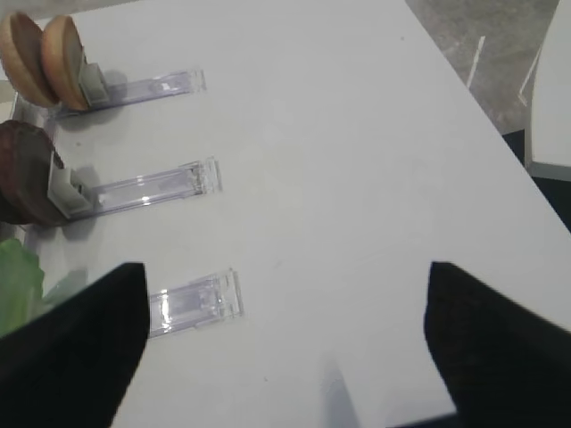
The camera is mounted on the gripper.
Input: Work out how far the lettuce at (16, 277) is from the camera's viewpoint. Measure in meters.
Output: 0.290 meters
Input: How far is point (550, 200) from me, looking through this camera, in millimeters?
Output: 474 millimeters
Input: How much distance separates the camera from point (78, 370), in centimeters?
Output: 8.5 centimeters
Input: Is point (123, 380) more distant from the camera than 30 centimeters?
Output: nope
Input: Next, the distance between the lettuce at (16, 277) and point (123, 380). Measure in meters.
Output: 0.231 meters
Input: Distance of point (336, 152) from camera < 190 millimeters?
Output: nope
